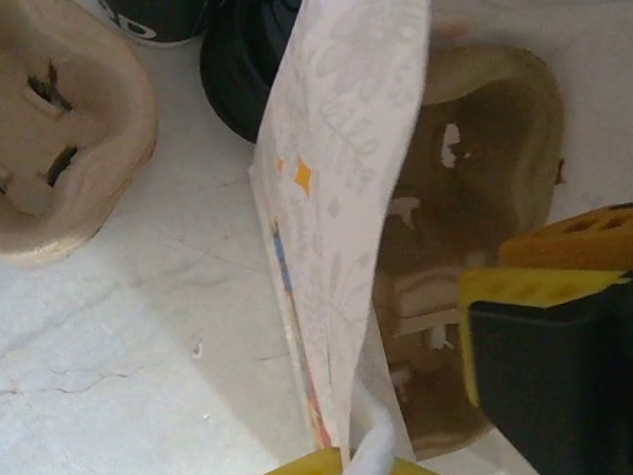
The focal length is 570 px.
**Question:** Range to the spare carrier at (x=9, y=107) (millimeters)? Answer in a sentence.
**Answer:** In camera coordinates, the spare carrier at (x=9, y=107) has a depth of 265 millimeters.

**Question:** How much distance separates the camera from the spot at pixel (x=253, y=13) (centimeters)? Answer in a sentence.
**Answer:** From the viewpoint of this photo, the spot at pixel (x=253, y=13) is 26.2 centimeters away.

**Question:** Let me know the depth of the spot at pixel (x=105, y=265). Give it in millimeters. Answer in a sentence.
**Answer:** The camera sees the spot at pixel (x=105, y=265) at a depth of 295 millimeters.

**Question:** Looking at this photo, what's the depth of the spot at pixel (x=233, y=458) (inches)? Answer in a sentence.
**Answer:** Looking through the camera, the spot at pixel (x=233, y=458) is about 11.9 inches away.

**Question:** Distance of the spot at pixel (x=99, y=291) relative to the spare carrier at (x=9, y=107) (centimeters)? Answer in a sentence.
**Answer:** As the crow flies, the spare carrier at (x=9, y=107) to the spot at pixel (x=99, y=291) is 9.5 centimeters.

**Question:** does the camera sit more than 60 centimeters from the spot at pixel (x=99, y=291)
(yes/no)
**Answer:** no

